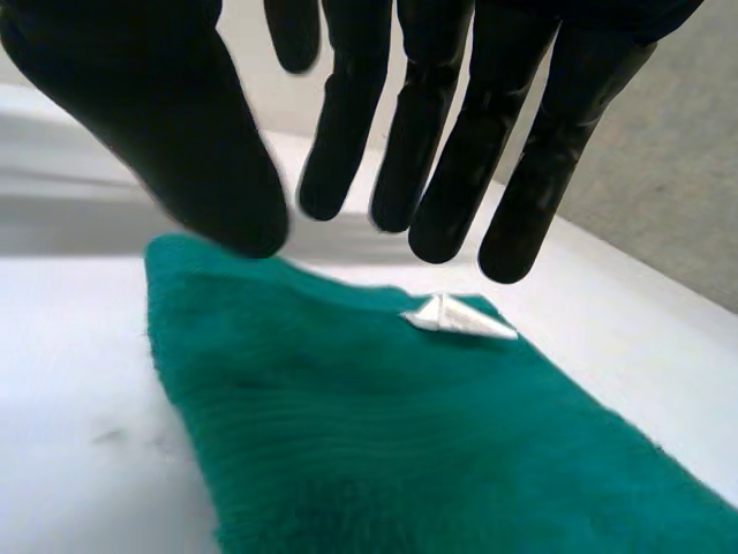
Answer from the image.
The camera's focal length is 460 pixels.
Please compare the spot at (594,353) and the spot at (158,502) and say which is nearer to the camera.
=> spot at (158,502)
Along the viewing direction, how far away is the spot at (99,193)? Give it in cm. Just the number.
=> 32.3
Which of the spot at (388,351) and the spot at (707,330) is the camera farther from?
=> spot at (707,330)
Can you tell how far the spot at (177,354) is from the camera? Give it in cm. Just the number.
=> 20.8
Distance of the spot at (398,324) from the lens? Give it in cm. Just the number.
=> 27.3
